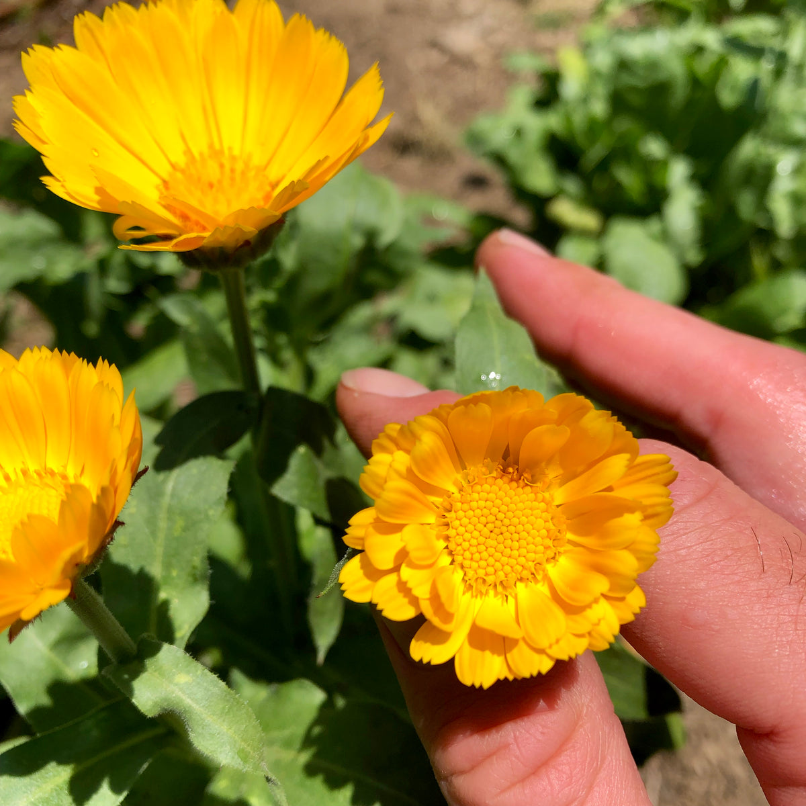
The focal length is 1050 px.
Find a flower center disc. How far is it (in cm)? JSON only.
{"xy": [500, 529], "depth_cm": 13.9}
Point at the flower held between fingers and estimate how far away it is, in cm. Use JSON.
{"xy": [508, 532], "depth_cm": 13.8}
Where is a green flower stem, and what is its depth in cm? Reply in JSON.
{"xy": [240, 326], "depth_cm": 15.6}
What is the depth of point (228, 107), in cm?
16.0
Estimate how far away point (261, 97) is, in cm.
15.8
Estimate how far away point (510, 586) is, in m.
0.137
